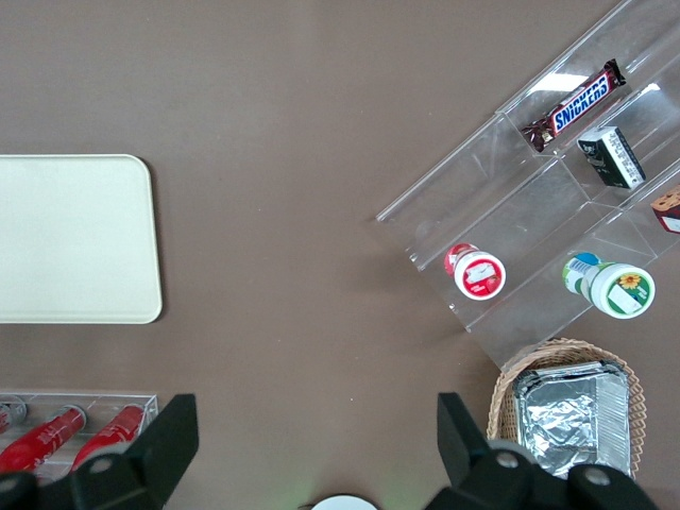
1. Tell me how far into the scene point <136, 342> sits, measured from the camera. Use metres. Digits only.
0.670
2. distance from camera to point <273, 286> (metres)? Digits only.
0.641
3. Find the depth of point <92, 150>. Use metres. Digits only.
0.611
4. From the viewpoint of this shot, is point <521, 169> under 0.8 meters away?
Yep.
5. How much further from the lens than point <186, 444> is point <132, 251> (metres)? Digits only.
0.507
6. Tell me the distance from the viewpoint to point <196, 387>. Use metres. Digits only.
0.683
